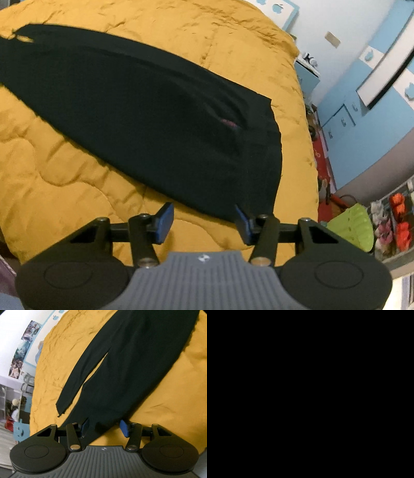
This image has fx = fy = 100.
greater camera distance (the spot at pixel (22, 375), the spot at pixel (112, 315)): The spot at pixel (22, 375).
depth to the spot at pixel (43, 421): 0.46 meters.
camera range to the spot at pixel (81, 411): 0.24 meters.
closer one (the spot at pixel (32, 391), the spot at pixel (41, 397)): The spot at pixel (41, 397).
